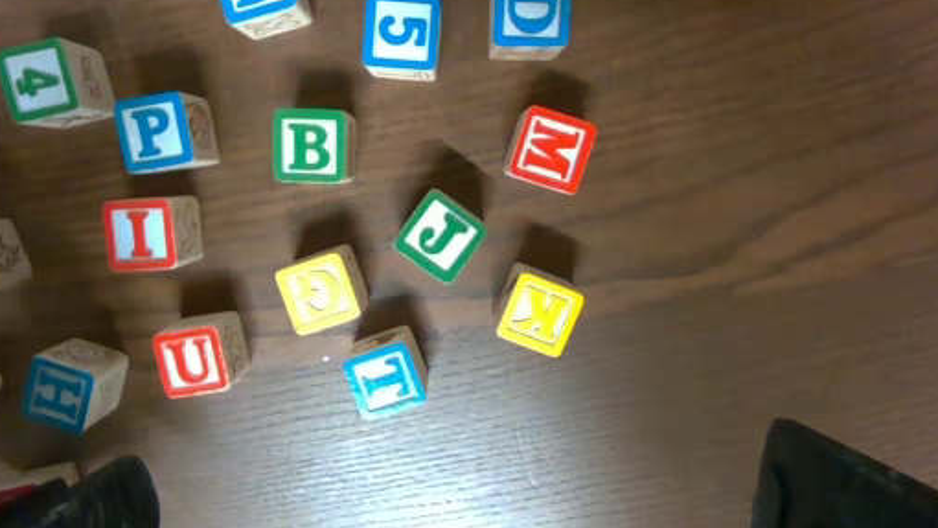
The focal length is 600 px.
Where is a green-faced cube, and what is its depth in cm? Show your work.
Position in the image: (440, 236)
Edges: (413, 216), (470, 256)
Span in the image = sqrt((470 - 413)^2 + (256 - 216)^2) = 70 px
Actual span: about 3.0 cm
Distance from the camera = focal length * actual span / span in the image = 600 * 3.0 / 70 = 25.7 cm
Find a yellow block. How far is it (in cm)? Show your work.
Position in the image: (539, 317)
Edges: (528, 347), (553, 281)
Span in the image = sqrt((553 - 528)^2 + (347 - 281)^2) = 71 px
Actual span: about 3.1 cm
Distance from the camera = focal length * actual span / span in the image = 600 * 3.1 / 71 = 26.2 cm
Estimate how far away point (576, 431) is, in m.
0.300
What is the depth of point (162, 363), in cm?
26.7
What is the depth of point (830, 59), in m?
0.268
